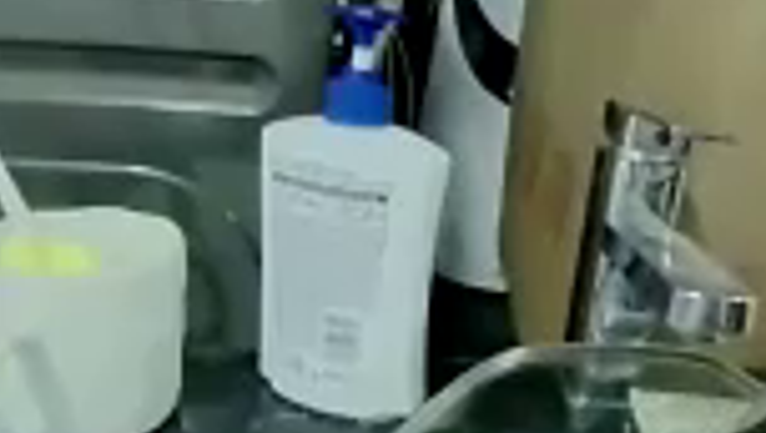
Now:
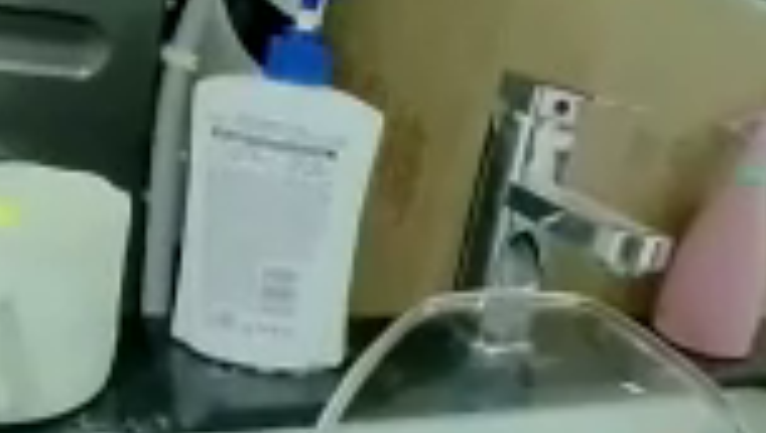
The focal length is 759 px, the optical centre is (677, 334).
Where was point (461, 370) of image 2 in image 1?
[554, 423]
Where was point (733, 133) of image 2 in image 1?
out of view
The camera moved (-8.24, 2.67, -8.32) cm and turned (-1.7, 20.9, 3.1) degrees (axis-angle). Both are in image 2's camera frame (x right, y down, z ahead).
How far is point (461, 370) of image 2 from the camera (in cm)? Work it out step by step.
In image 1: (554, 423)
Lens distortion: small
Corrected for the turn = (554, 423) rotated by (1.7, -20.9, -3.1) degrees = (244, 426)
Parallax in x = 244 - 461 = -217 px
Pixels from centre = 244 - 677 = -433 px
Depth = (focal length * move right - pixels from centre * move ahead) / parallax = (759 * (-8.24) - (-433) * (-8.32)) / (-217) = (-6254.16 - 3602.56) / (-217) = -9856.72 / (-217) = 45.4 cm
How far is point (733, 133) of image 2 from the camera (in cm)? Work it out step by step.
In image 1: out of view, so can't triangulate
Depth by eye: about 58.8 cm
